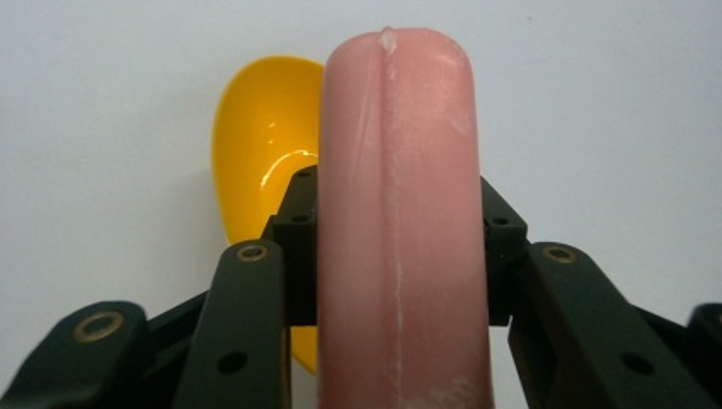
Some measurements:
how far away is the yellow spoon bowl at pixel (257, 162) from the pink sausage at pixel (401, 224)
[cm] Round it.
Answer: ~9 cm.
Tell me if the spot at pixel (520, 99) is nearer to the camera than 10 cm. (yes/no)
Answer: No.
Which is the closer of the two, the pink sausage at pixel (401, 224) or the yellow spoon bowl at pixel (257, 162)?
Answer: The pink sausage.
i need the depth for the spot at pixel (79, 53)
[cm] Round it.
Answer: ~18 cm.
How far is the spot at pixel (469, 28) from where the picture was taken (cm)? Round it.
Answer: ~24 cm.
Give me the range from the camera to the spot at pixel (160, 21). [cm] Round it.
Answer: ~19 cm.
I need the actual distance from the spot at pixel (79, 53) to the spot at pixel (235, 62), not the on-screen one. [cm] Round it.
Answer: ~7 cm.
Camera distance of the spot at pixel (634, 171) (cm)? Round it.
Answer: ~23 cm.
